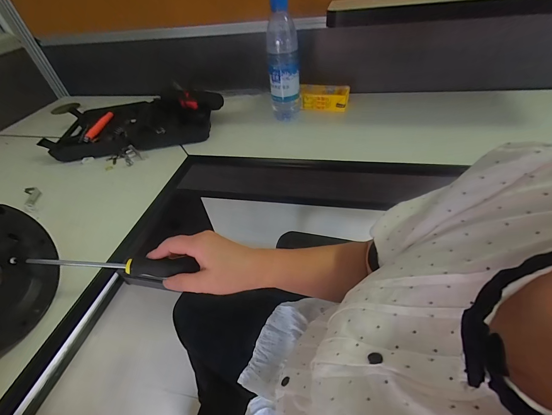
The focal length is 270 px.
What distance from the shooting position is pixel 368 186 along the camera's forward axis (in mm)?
538

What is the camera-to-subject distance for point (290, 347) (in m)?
0.41

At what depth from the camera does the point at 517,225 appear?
19.5 cm

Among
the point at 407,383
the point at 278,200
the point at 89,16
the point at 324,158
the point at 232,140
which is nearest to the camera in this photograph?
the point at 407,383

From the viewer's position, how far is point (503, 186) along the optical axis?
8.55 inches

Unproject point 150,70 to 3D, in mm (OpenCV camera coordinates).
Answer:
(-366, -398, 780)

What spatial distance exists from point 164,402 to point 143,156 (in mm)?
797

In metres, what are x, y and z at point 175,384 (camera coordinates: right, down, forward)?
(-0.338, 0.596, 0.898)

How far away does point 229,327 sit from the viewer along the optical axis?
0.55 meters

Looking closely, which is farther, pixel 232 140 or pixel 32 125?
pixel 32 125

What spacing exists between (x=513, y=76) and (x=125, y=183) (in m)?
0.84

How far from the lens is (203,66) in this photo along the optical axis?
0.72m

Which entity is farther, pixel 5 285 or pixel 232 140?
pixel 232 140

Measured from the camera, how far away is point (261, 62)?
2.239 feet

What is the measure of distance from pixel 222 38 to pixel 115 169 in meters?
0.39

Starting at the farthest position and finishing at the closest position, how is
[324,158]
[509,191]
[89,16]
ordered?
1. [89,16]
2. [324,158]
3. [509,191]

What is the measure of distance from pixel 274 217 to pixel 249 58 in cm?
40.7

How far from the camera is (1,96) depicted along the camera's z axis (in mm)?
730

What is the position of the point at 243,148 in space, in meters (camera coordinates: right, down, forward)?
(-0.064, -0.116, 0.527)

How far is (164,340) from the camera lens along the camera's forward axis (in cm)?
99.6

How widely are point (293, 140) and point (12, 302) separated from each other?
46.2 cm

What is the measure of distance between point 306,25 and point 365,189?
0.38 metres
